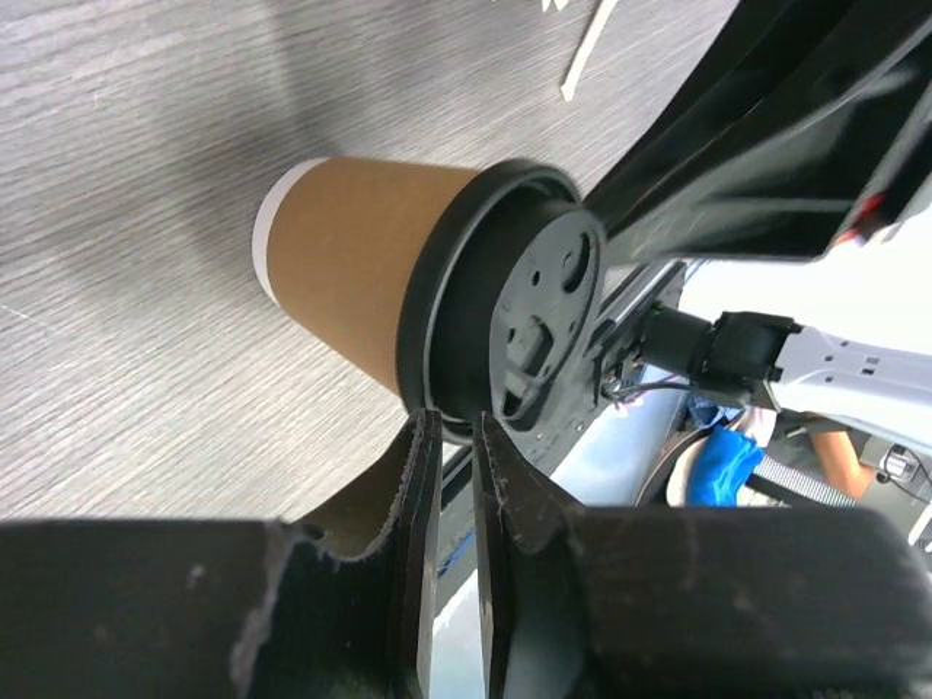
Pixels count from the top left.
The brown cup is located 6.7 centimetres from the end effector's fingertips.
